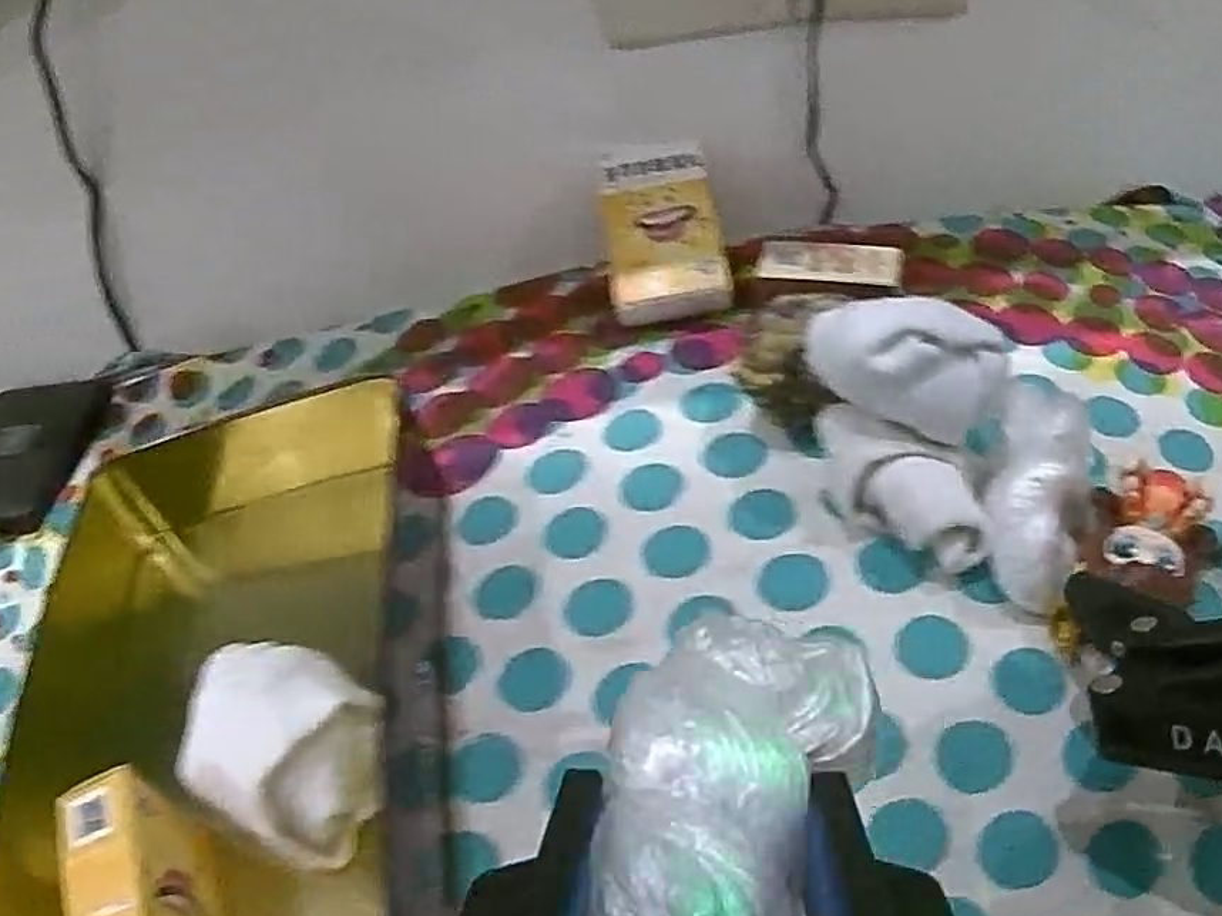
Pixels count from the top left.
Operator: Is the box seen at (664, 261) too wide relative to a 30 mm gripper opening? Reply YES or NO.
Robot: YES
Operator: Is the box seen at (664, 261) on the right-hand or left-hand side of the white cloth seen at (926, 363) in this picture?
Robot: left
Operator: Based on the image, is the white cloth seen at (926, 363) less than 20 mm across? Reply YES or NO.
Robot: NO
